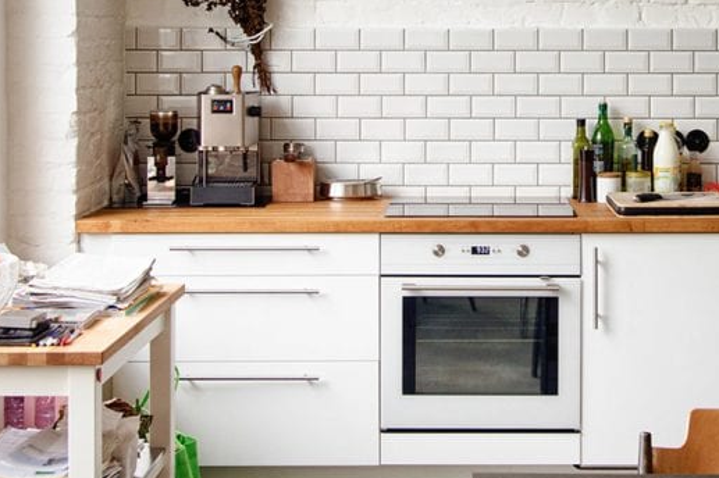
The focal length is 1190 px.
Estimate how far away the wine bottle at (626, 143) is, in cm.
450.8
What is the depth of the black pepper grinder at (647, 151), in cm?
451.6
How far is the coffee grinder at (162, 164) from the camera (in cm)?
428.1
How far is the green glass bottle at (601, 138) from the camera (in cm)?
447.3
